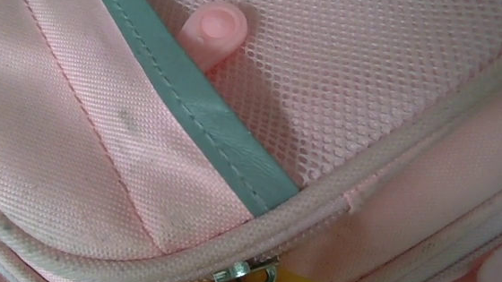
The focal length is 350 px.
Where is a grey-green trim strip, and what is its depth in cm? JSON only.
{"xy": [252, 172], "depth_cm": 7.3}
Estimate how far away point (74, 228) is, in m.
0.080
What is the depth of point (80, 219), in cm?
8.0
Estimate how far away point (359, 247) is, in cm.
9.1
